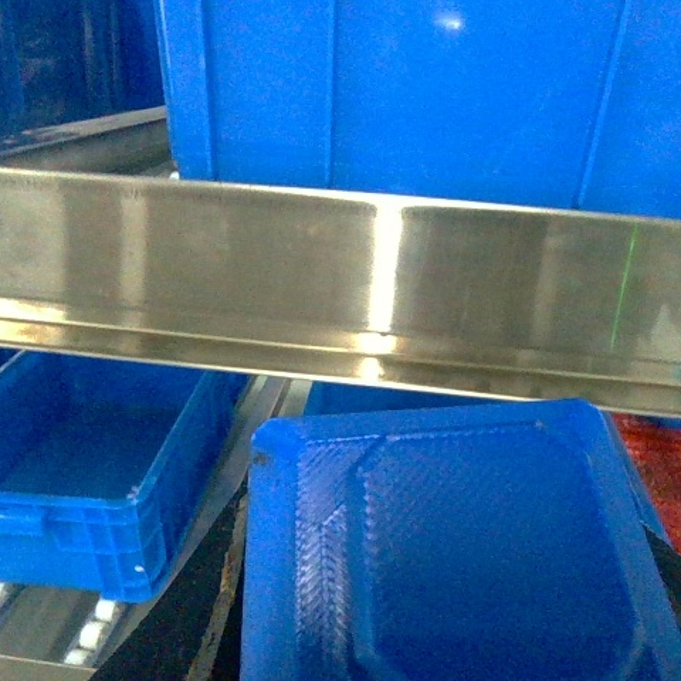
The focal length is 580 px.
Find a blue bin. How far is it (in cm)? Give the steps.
Position in the image: (466, 542)
Opposite edges: (248, 542), (645, 539)
Apparent span = √((645 − 248)² + (542 − 539)²) = 397 px
True span ≈ 4.7 cm
Distance from the camera = focal length × true span ÷ apparent span = 580 × 4.7 ÷ 397 = 6.9 cm
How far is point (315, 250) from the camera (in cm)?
27.0
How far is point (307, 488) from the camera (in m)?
0.068
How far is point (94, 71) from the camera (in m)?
0.585
